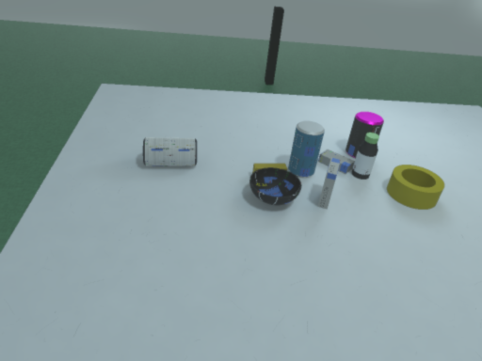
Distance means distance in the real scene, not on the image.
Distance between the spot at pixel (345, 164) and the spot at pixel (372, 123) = 0.125 metres
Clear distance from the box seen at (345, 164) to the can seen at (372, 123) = 0.050 metres
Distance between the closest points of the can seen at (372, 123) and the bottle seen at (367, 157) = 0.052 metres
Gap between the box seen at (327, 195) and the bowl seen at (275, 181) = 0.043 metres
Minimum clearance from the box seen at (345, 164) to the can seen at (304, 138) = 0.038 metres
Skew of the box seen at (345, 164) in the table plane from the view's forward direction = 54°
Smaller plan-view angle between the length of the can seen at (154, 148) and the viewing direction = 79°
